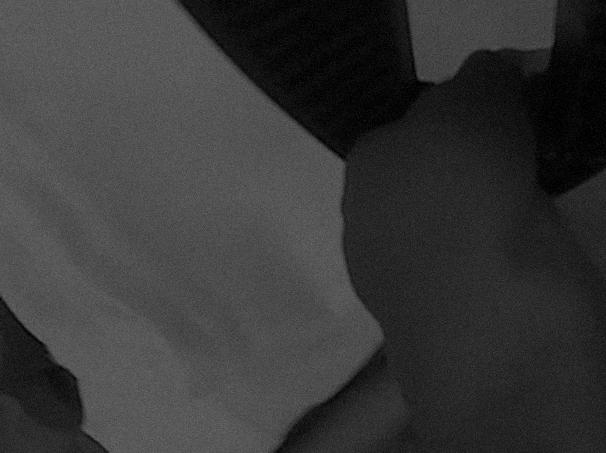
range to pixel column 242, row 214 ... 23 cm
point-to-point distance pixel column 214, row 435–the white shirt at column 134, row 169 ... 8 cm
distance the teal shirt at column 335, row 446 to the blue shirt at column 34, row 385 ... 9 cm
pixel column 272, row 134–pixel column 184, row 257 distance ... 4 cm
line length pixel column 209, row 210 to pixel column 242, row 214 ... 1 cm
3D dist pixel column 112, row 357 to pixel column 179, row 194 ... 5 cm
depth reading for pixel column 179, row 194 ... 24 cm
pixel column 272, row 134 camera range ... 24 cm
